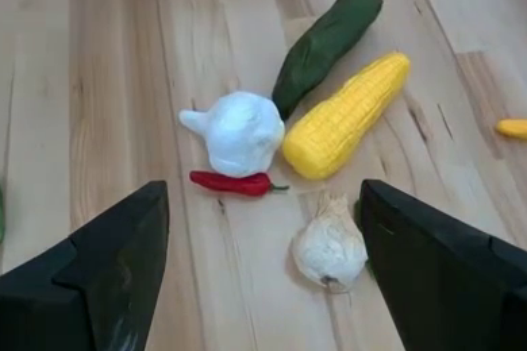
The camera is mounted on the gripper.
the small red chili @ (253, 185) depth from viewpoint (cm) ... 29.0
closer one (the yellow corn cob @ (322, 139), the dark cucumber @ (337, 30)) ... yellow corn cob
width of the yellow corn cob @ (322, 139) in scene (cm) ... 3.2
